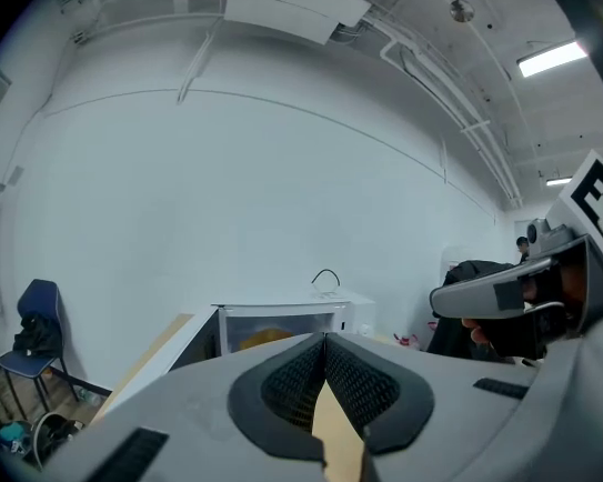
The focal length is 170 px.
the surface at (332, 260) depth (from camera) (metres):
1.03
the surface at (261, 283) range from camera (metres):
0.89
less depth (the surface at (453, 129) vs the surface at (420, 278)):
surface at (420, 278)
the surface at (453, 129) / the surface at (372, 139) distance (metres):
1.76
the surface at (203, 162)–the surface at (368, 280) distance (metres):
1.26
